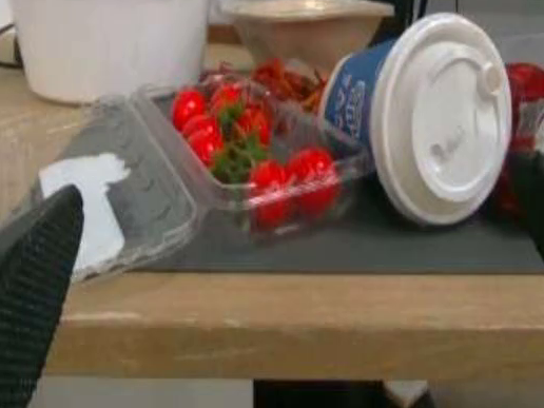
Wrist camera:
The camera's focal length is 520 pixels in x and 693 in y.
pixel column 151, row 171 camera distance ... 30.2 centimetres.
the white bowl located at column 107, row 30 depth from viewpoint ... 44.5 centimetres.
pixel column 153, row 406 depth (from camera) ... 102.6 centimetres.
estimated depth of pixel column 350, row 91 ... 32.0 centimetres.
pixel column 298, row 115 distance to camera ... 34.7 centimetres.
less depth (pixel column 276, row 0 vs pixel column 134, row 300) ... Pixel column 134, row 300.
